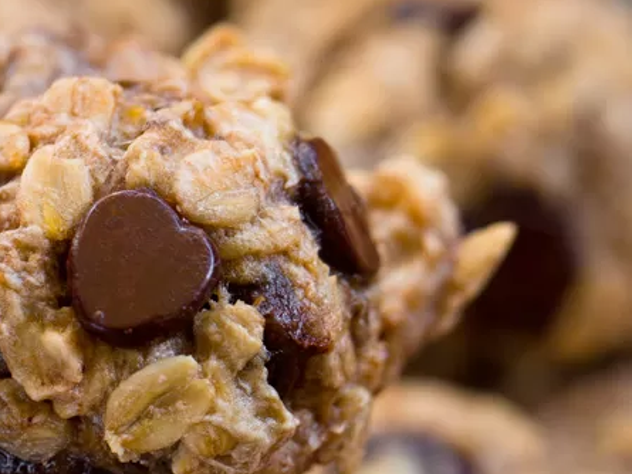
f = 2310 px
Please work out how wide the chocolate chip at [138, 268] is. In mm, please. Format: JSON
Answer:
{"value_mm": 11}
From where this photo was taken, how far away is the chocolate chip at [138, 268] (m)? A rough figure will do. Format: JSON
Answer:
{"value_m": 0.16}
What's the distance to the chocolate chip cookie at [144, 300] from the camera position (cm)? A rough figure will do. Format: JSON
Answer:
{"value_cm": 16}
